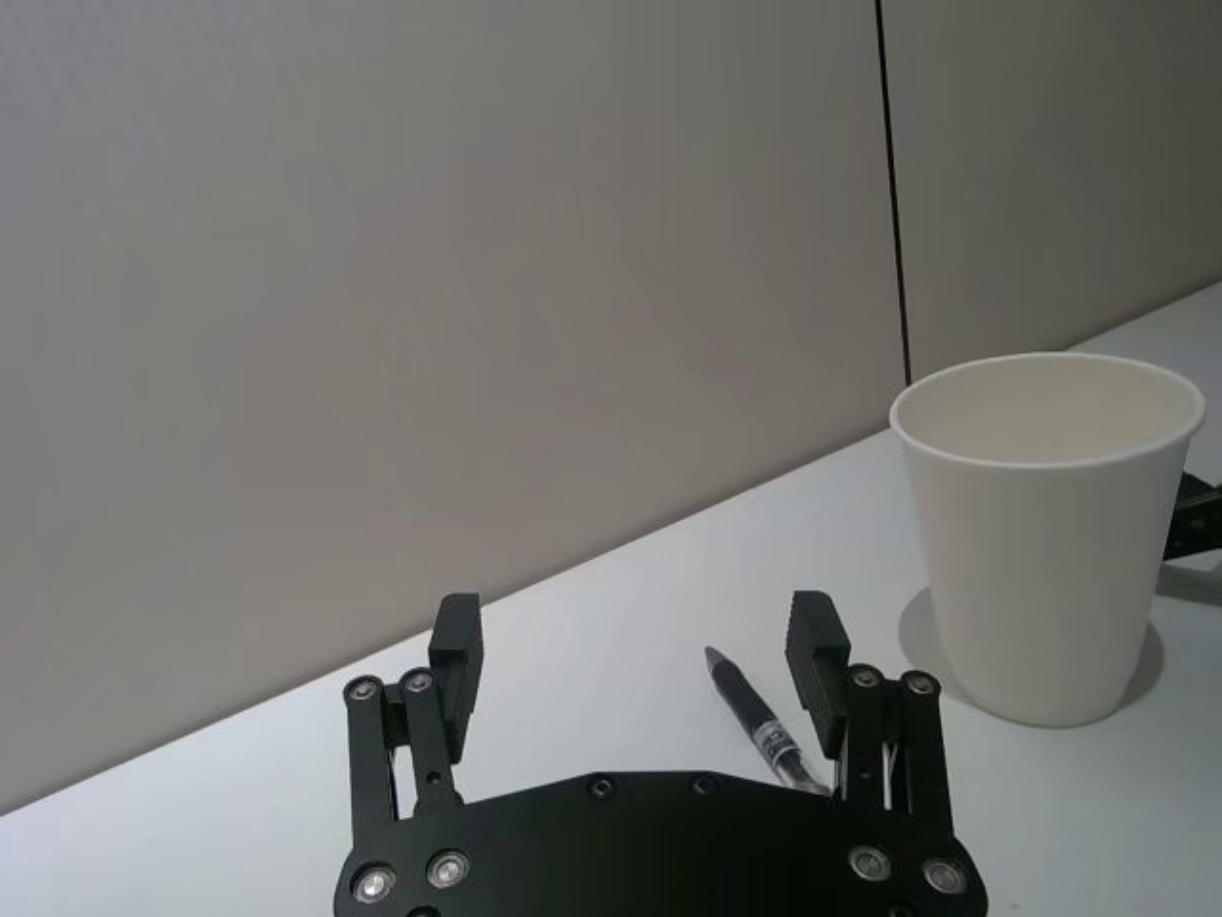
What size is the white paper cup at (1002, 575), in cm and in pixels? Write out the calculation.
Physical span ≈ 12.6 cm
Opposite edges: (970, 696), (1062, 354)
Span in pixels = √((1062 - 970)² + (696 - 354)²) = 354 px
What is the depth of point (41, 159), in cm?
28.7
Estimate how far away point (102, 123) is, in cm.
29.1
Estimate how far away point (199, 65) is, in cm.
29.7
